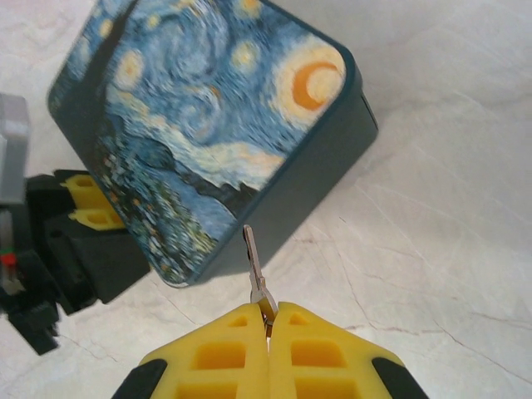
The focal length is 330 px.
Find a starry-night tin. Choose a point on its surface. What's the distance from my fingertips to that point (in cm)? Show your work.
Where the fingertips would meet: at (267, 323), depth: about 9.3 cm
Starry-night tin: at (208, 125), depth: about 15.0 cm
Ahead = object depth - fingertip depth = 15.0 - 9.3 = 5.7 cm
Right of the fingertips: about -2.6 cm
Down from the fingertips: about -7.0 cm
Distance = sqrt(ahead^2 + right^2 + down^2) = sqrt(5.7^2 + (-2.6)^2 + (-7.0)^2) = 9.4 cm
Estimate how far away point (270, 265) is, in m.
0.211
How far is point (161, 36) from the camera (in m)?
0.171
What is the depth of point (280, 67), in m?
0.135
